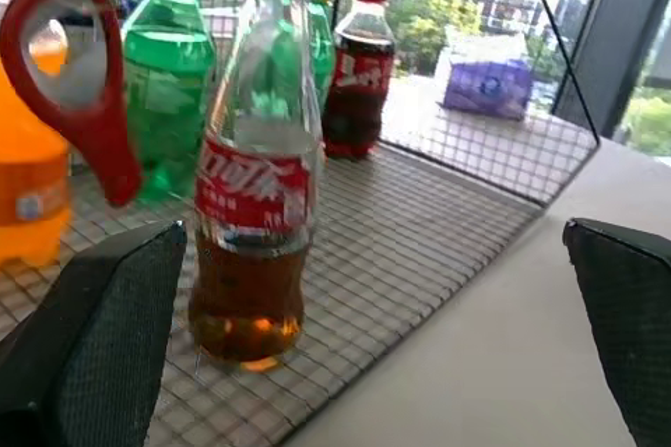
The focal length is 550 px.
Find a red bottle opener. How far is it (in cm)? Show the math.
Location: (78, 101)
Opposite edges: (20, 97), (121, 82)
Apparent span = √((121 − 20)² + (97 − 82)²) = 102 px
Physical span ≈ 3.4 cm
Distance from the camera = focal length × physical span / apparent span = 550 × 3.4 / 102 = 18.3 cm
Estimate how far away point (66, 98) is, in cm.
19.3
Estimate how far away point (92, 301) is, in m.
0.066
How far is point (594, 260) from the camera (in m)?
0.089
